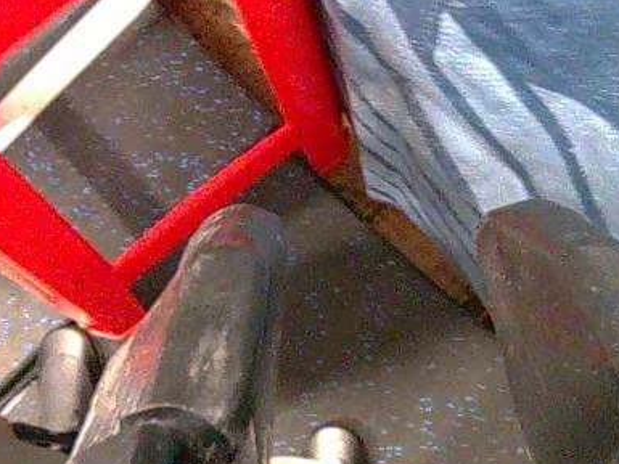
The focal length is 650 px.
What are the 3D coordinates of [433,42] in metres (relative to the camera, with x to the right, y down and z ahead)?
(0.054, -0.083, 0.287)

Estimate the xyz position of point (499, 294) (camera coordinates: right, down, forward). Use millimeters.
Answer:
(27, 9, 92)

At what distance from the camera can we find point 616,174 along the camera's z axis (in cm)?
25.8

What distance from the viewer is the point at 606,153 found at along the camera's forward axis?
0.253 meters

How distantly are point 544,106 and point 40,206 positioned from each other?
323mm

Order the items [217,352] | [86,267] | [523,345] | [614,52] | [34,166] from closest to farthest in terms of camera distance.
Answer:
[217,352] → [523,345] → [614,52] → [86,267] → [34,166]

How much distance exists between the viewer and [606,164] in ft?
0.845

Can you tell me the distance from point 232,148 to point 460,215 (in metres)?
0.353

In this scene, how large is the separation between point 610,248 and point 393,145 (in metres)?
0.345

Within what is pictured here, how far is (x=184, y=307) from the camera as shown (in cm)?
6.6

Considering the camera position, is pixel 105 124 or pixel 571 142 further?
pixel 105 124

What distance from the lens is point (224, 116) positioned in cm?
70.5

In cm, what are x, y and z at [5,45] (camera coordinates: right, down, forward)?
(-15.2, -9.4, 32.2)

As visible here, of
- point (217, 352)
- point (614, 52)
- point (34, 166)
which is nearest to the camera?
point (217, 352)

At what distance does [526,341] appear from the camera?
0.084 m

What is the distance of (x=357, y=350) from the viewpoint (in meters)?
0.643

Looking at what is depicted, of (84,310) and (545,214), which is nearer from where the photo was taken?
(545,214)

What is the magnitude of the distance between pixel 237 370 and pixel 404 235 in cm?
61.7

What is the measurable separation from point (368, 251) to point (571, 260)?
0.593 m

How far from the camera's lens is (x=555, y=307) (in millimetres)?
74

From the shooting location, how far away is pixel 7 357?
66.5cm

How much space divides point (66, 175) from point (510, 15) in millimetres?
575

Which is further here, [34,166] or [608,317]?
[34,166]
